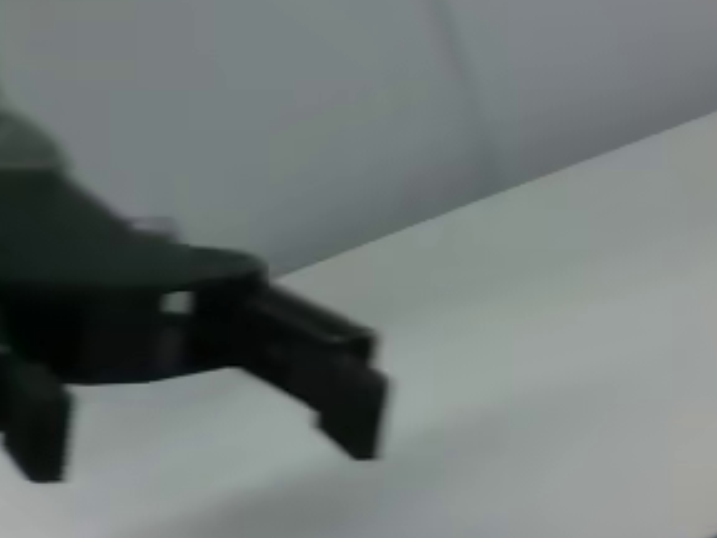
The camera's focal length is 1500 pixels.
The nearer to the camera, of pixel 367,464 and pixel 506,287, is pixel 367,464.
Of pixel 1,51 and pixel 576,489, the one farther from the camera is pixel 1,51.
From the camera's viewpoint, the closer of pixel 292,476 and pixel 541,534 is pixel 541,534.
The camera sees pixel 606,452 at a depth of 541 mm.
